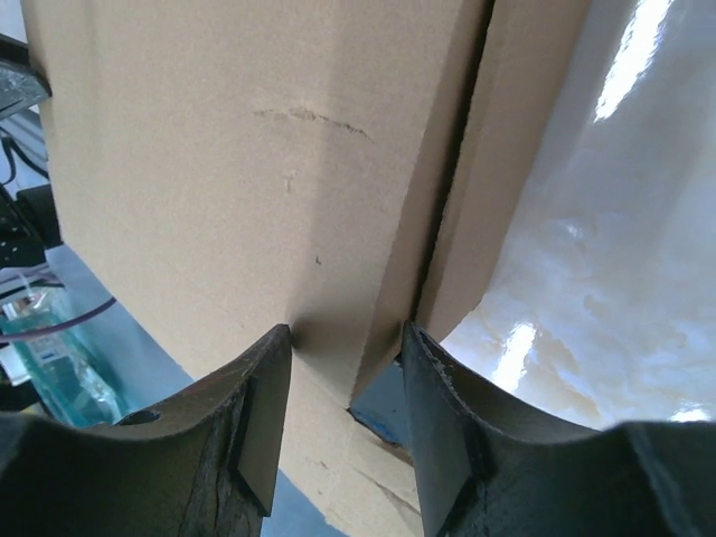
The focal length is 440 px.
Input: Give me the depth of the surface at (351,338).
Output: 13.1 cm
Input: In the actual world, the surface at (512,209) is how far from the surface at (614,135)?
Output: 4.3 cm
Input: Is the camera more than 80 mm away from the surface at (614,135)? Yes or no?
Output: yes
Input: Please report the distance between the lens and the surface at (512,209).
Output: 17.5 cm
